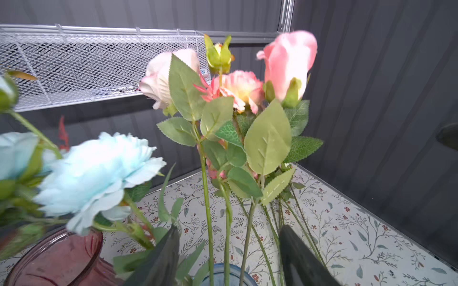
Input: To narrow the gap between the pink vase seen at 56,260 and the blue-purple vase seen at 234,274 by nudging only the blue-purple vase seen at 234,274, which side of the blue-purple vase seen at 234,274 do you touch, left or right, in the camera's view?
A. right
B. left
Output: A
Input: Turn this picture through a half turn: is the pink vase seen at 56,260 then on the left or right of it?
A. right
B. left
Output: A
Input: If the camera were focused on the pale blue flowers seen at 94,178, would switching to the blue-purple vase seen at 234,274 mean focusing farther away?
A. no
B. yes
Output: B
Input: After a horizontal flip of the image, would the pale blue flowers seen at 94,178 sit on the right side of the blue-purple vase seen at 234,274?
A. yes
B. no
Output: A
